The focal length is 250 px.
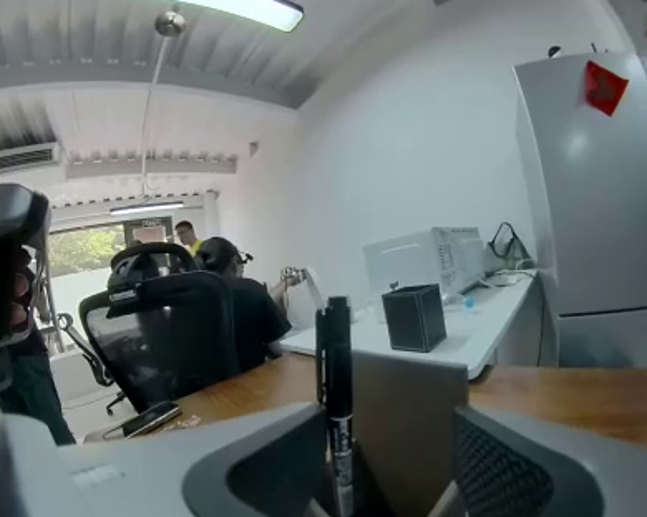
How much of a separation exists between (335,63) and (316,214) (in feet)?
4.86

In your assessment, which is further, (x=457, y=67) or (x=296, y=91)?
(x=296, y=91)

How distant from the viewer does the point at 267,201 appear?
3299 millimetres

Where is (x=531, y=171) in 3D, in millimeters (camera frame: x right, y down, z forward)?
(763, -356, 718)

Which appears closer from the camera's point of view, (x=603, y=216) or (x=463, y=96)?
(x=603, y=216)

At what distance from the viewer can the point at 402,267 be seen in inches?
31.04

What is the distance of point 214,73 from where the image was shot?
2.10 meters

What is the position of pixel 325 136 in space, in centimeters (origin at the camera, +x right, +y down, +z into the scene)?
(-1.2, -115.4, 230.6)

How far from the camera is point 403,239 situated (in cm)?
77.5

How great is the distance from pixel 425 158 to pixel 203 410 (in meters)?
1.73

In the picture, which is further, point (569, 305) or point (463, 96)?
point (463, 96)

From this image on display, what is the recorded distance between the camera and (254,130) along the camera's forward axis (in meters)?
3.19

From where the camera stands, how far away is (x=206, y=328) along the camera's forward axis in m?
0.66

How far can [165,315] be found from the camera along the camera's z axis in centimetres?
63.0

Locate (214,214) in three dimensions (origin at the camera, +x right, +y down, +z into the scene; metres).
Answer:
(-2.150, -0.865, 4.973)

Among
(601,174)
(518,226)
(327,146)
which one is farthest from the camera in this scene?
(327,146)

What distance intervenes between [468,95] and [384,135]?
69.2 centimetres

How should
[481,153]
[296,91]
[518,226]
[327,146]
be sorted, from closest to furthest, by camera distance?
[518,226] < [481,153] < [327,146] < [296,91]

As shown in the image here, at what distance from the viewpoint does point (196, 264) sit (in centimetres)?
75.4

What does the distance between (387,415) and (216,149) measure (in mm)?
4093

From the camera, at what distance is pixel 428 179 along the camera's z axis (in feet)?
5.07

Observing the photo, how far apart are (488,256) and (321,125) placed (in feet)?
6.52

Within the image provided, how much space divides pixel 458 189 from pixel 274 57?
203.2 centimetres
